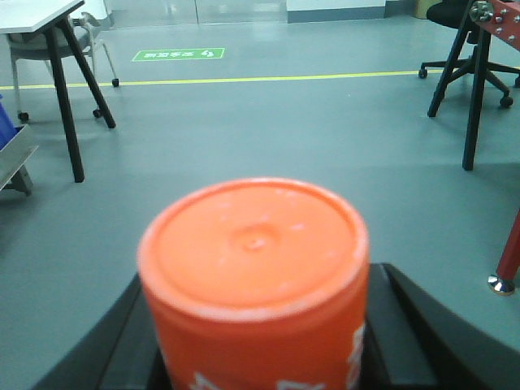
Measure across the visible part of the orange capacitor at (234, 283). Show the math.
True span ≈ 4.2 cm
Edge pixels: (142, 283), (367, 283)
Span in pixels = 367 - 142 = 225 px
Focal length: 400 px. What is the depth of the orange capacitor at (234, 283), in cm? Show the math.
Distance = focal length × true span / span in pixels = 400 × 4.2 / 225 = 7.5 cm
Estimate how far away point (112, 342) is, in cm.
7.6
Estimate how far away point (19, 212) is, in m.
1.77
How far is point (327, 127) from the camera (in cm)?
222.1
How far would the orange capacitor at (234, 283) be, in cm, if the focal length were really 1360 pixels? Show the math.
Distance = focal length × true span / span in pixels = 1360 × 4.2 / 225 = 25.4 cm
